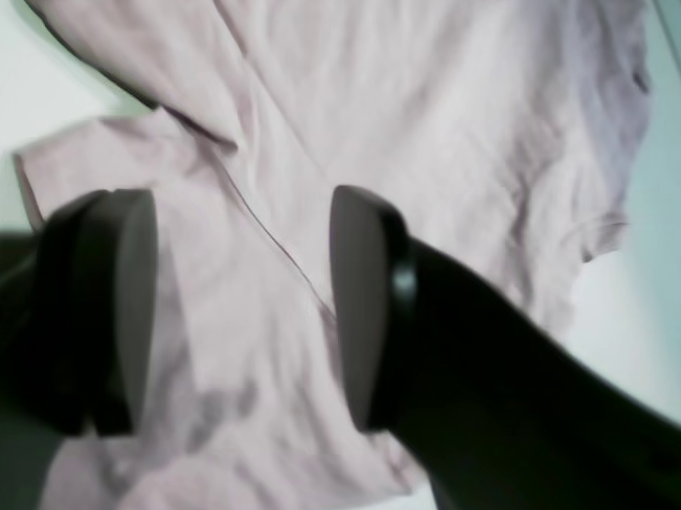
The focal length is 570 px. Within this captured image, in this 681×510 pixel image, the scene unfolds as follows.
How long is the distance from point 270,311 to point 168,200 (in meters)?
0.071

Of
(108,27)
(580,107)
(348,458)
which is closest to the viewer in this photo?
(108,27)

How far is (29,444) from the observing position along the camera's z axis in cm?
7.6

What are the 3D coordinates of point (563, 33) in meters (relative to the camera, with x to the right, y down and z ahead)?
(0.156, -0.160, 0.440)

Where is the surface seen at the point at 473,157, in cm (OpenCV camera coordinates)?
(7.9, -6.1, 37.2)

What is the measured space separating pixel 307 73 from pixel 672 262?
46.4 cm

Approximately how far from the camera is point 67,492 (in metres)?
0.203

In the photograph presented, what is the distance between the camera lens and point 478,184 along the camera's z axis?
0.376m

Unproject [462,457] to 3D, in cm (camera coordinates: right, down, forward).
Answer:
(1.5, 2.6, 7.8)

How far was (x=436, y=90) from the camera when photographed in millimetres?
345

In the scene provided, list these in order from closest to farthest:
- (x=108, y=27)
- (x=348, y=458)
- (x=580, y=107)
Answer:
(x=108, y=27), (x=348, y=458), (x=580, y=107)

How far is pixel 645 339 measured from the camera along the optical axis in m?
0.560

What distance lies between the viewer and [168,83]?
0.221 m

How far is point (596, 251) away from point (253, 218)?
0.334 metres

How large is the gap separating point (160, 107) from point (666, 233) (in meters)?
0.519

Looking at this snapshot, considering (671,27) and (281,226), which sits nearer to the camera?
(281,226)

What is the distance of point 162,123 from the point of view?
0.220m

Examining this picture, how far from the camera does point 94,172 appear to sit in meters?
0.202

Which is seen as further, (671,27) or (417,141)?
(671,27)

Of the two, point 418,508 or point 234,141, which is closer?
point 234,141

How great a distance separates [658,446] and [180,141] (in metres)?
0.202

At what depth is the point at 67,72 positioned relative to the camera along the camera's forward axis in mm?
197

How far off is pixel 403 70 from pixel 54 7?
0.190m
